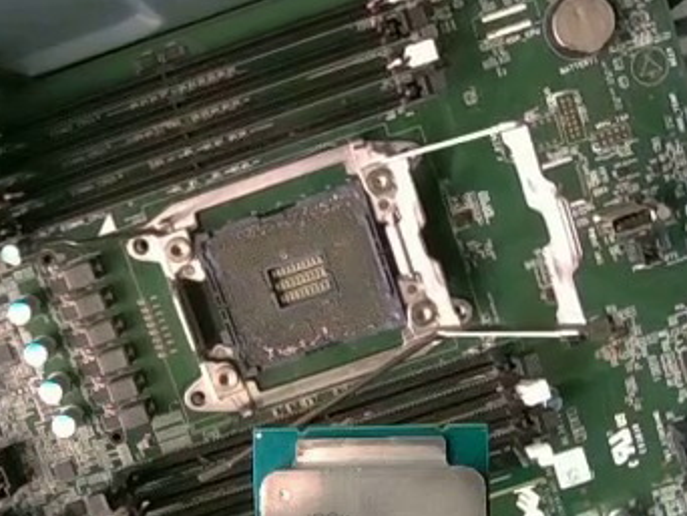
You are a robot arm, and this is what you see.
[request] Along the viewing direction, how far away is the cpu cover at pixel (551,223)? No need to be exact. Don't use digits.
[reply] Twenty-seven centimetres.
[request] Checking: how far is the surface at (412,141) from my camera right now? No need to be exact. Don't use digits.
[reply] Twenty-six centimetres.
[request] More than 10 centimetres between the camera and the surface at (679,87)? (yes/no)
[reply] Yes.
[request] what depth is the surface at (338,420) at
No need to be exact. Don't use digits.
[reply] Twenty-seven centimetres.
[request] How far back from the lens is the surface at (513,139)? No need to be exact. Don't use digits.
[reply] Twenty-six centimetres.
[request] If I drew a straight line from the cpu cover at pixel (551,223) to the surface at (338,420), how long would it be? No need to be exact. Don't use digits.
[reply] Ten centimetres.
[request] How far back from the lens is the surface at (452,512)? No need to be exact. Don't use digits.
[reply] Fourteen centimetres.
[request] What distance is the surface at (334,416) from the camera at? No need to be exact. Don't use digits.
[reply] Twenty-seven centimetres.
